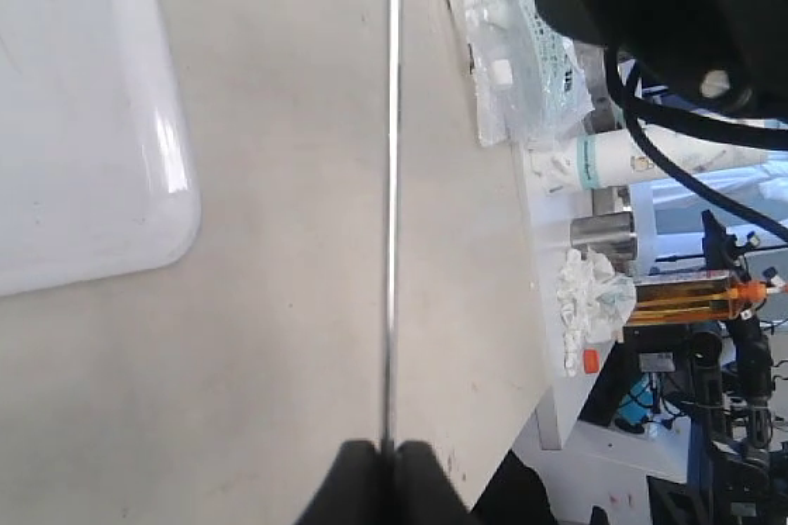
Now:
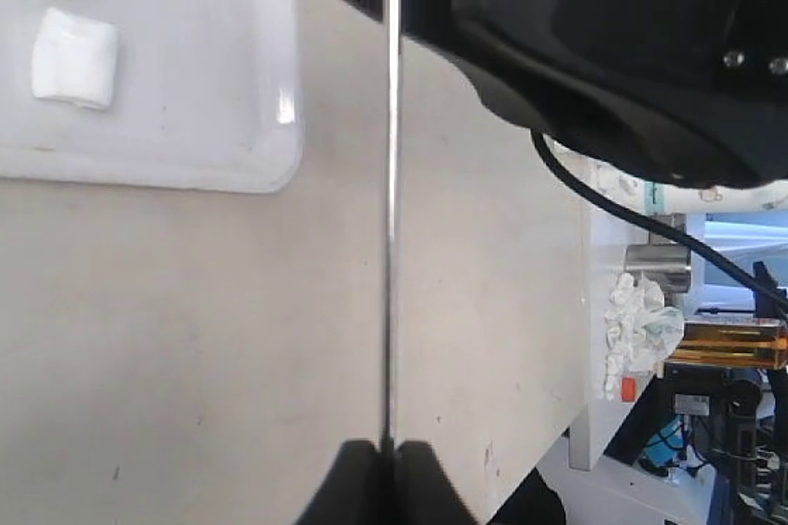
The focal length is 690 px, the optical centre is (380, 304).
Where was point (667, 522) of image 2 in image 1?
[649, 478]
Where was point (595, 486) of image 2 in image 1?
[574, 453]
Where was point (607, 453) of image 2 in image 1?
[581, 418]
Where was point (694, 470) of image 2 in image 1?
[669, 422]
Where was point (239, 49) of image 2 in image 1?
[115, 122]
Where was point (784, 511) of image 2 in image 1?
[757, 453]
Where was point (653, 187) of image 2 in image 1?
[586, 164]
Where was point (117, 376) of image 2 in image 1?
[22, 492]
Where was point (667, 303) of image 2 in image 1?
[617, 271]
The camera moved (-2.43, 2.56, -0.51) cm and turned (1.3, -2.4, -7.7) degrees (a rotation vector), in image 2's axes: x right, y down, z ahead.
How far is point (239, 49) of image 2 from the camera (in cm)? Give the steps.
Same point in image 1: (115, 122)
Lens distortion: small
Without the rotation = (115, 122) rotated by (-1.3, 2.4, 7.7) degrees = (174, 110)
Disparity in x = 174 − 239 = -65 px
Pixels from centre = 174 − 380 = -206 px
Depth = (focal length × move right − pixels from centre × move ahead) / disparity = (690 × (-2.43) − (-206) × (-0.51)) / (-65) = (-1676.7 − 105.06) / (-65) = -1781.76 / (-65) = 27.4 cm
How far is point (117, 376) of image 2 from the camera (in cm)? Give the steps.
Same point in image 1: (22, 492)
Lens distortion: small
Without the rotation = (22, 492) rotated by (-1.3, 2.4, 7.7) degrees = (34, 458)
Disparity in x = 34 − 117 = -83 px
Pixels from centre = 34 − 380 = -346 px
Depth = (focal length × move right − pixels from centre × move ahead) / disparity = (690 × (-2.43) − (-346) × (-0.51)) / (-83) = (-1676.7 − 176.46) / (-83) = -1853.16 / (-83) = 22.3 cm
